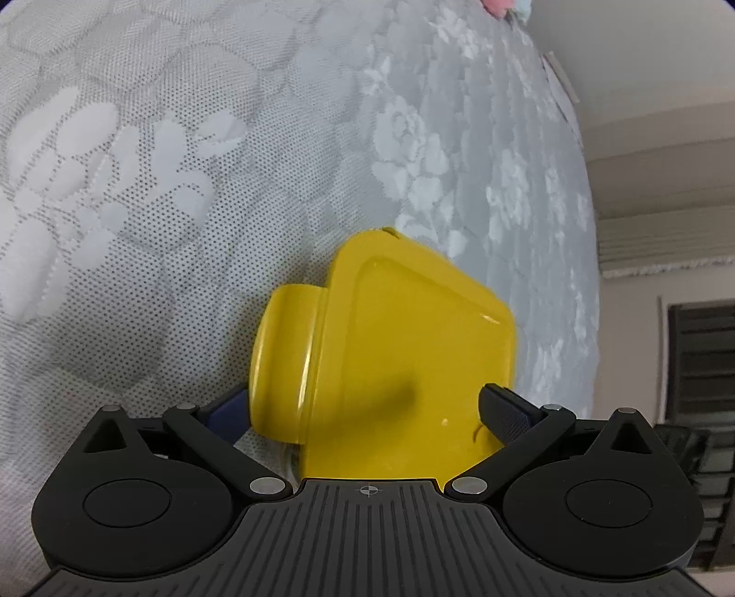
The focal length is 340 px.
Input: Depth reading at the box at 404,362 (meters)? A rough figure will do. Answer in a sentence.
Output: Looking through the camera, the box at 404,362 is about 0.18 meters away.
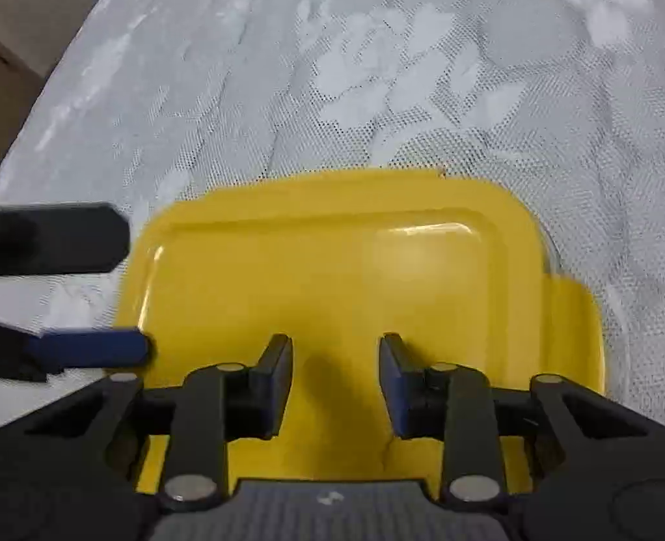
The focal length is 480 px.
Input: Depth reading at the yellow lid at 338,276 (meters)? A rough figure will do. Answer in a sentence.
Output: Looking through the camera, the yellow lid at 338,276 is about 0.17 meters away.
